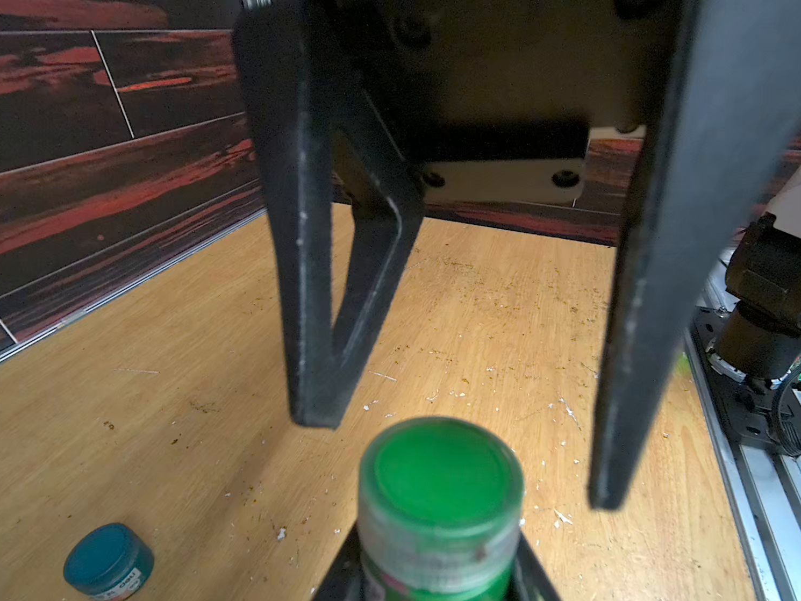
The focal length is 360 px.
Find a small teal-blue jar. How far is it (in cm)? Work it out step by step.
Location: (109, 563)
Edges: (82, 539), (135, 592)
Apparent span = sqrt((135 - 82)**2 + (592 - 539)**2) = 75 px
Actual span ~ 4.4 cm
Depth = focal length * actual span / apparent span = 360 * 4.4 / 75 = 21.1 cm
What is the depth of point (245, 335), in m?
0.417
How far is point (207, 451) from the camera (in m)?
0.303
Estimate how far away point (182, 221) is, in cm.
56.6
